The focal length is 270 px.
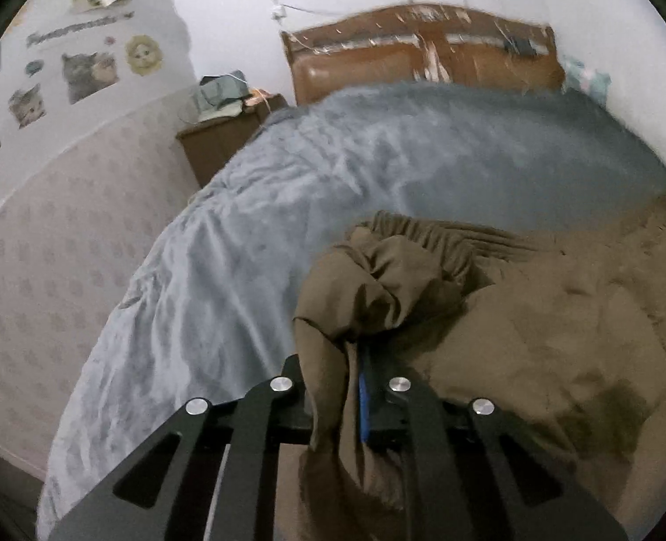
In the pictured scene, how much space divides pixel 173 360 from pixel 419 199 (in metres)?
0.455

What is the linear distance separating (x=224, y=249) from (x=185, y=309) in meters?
0.125

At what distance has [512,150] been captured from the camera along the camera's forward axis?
0.569m

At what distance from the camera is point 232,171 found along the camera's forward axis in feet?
2.448

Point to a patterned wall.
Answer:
(50, 271)

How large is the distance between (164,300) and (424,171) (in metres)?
0.550

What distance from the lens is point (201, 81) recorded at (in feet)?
4.470

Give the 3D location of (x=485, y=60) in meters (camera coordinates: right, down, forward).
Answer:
(0.890, -1.225, 1.054)

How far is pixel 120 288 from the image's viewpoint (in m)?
1.042

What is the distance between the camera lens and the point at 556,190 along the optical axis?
416mm

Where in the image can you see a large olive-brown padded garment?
(536, 337)

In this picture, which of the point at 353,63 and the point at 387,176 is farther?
the point at 353,63

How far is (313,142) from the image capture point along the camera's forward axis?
0.785 m

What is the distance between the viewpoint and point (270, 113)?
138.1 cm

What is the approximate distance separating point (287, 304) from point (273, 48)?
5.858 feet

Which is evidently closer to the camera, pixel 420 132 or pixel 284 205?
pixel 284 205

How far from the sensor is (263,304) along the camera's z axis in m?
0.328

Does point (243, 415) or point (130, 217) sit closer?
point (243, 415)

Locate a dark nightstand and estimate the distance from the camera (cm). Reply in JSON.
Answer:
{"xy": [218, 147], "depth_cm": 142.1}

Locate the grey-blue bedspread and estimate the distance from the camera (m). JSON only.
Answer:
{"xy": [293, 214], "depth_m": 0.466}

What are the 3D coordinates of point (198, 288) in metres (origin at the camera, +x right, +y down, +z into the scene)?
(-0.198, 0.026, 0.368)
